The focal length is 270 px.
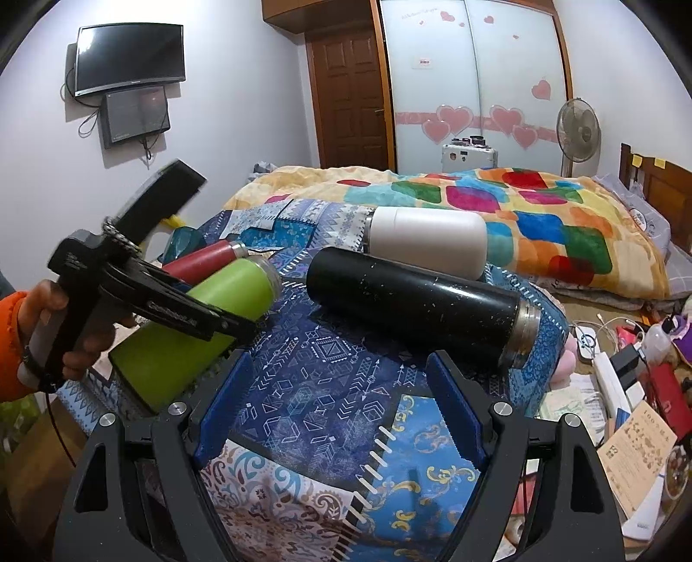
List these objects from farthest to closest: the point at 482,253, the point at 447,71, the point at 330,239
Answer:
the point at 447,71
the point at 330,239
the point at 482,253

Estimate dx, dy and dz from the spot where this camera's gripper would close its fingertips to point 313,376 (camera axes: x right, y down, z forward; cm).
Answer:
(-2.1, 3.4, 7.5)

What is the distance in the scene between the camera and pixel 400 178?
42.16 inches

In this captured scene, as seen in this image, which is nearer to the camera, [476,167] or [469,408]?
[469,408]

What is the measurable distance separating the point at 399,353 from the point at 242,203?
0.777 metres

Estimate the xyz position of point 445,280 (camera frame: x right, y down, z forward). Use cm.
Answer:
(8.1, -0.5, 19.3)

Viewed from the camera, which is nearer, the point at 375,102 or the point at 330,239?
the point at 330,239

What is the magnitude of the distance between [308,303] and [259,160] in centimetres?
205.6

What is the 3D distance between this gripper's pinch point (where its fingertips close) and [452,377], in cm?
5.6

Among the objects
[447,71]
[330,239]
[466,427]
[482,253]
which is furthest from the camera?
[447,71]

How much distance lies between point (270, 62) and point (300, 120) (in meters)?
0.758

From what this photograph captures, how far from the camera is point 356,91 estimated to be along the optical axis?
218.7 cm

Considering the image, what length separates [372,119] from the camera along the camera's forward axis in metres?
2.312

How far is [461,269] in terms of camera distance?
26.4cm

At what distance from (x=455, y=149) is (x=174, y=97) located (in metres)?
1.780

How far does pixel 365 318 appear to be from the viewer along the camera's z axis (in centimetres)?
23.0

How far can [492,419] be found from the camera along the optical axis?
6.8 cm

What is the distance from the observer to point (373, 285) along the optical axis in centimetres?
21.6

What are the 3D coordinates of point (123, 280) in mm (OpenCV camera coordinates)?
(-120, -4, 114)

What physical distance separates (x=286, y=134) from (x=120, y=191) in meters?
1.734

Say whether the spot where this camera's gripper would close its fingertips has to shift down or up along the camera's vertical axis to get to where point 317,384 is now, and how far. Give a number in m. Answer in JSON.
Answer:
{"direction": "down", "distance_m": 0.039}

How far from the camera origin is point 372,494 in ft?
0.391

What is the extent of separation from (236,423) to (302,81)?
3.153 m

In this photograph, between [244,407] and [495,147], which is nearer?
[244,407]

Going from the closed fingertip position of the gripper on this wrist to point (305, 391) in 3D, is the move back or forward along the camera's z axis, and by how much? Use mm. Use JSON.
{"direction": "forward", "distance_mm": 63}

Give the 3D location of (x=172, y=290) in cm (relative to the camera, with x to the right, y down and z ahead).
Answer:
(-10.7, 0.2, 15.0)

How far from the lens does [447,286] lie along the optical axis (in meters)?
0.188
